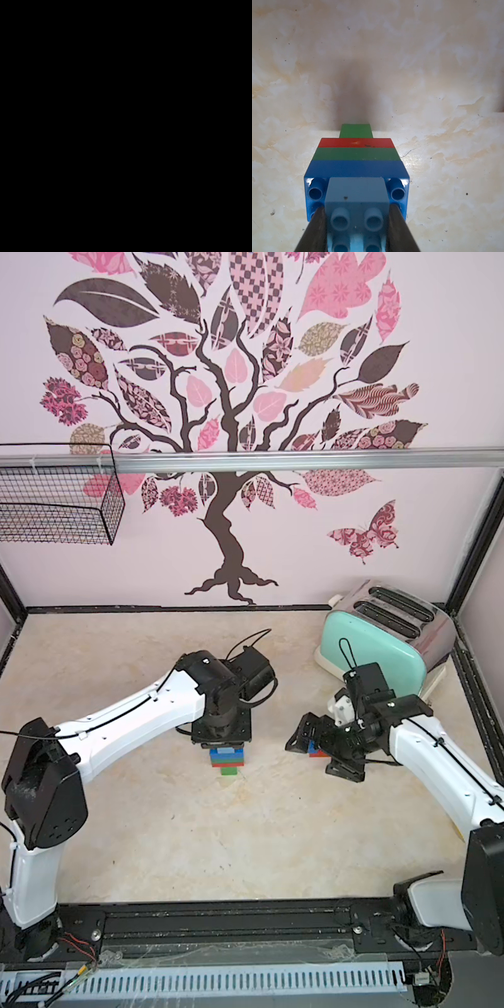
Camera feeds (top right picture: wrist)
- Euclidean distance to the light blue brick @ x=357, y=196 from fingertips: 0.7 inches.
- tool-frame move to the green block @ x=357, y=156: Right: 0.1 inches, up: 0.4 inches and forward: 1.5 inches.
